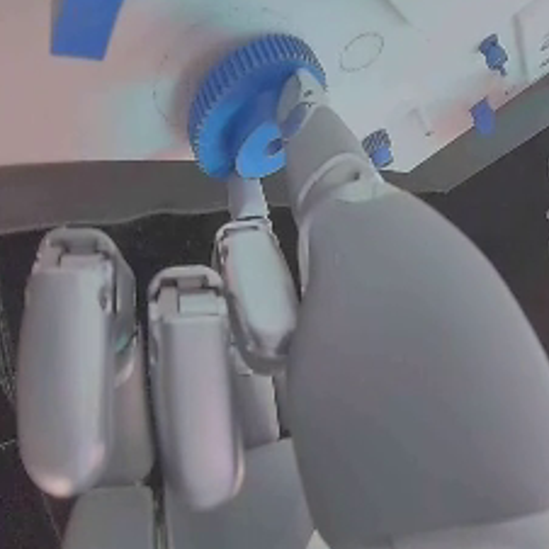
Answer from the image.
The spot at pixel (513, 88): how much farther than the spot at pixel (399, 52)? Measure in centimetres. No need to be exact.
about 10 centimetres
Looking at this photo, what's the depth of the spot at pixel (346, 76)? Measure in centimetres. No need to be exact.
about 15 centimetres
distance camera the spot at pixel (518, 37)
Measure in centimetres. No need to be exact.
about 15 centimetres
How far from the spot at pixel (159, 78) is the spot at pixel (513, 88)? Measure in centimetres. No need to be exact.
about 32 centimetres
